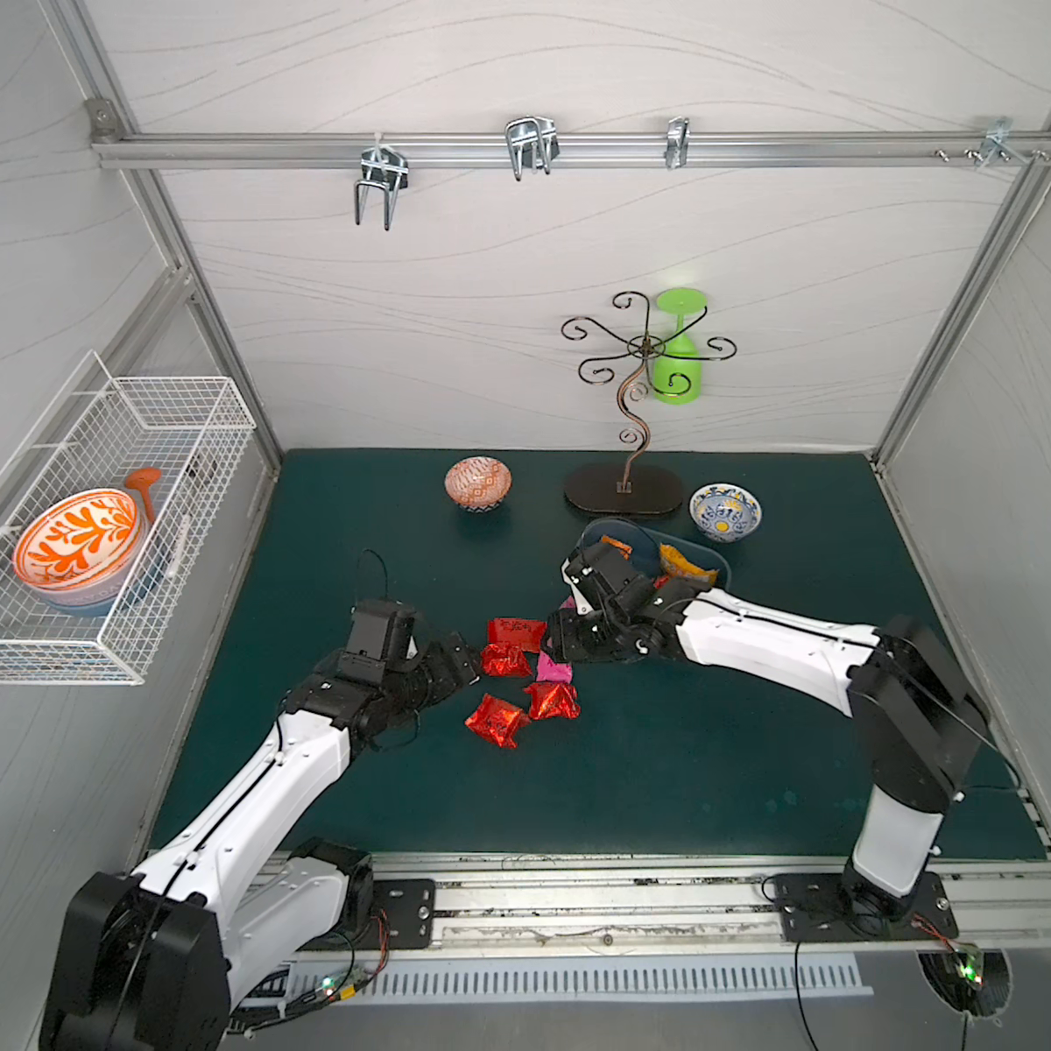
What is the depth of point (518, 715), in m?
0.876
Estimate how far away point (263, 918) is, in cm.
53.0
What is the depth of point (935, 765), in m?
0.478
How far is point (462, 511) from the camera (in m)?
1.119
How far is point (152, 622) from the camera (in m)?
0.619
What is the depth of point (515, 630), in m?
0.987
